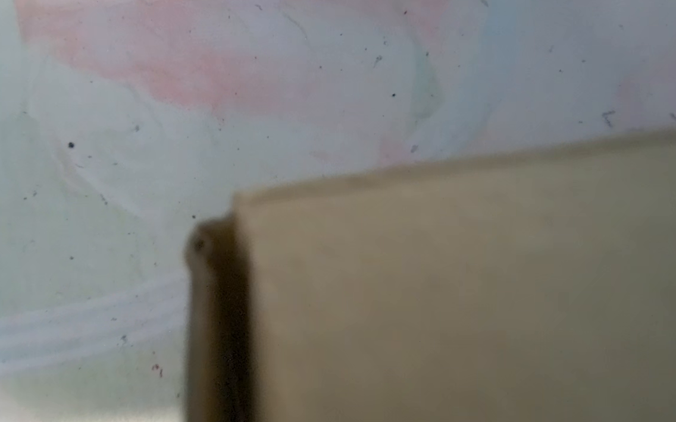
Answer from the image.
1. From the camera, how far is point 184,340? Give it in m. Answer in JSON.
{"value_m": 0.13}
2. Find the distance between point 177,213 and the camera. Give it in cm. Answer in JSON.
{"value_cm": 14}
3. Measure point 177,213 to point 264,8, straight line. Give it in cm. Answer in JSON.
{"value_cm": 8}
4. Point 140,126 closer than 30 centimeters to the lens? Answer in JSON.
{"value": true}
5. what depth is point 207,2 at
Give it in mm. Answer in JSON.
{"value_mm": 162}
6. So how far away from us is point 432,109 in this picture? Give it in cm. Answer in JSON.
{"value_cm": 18}
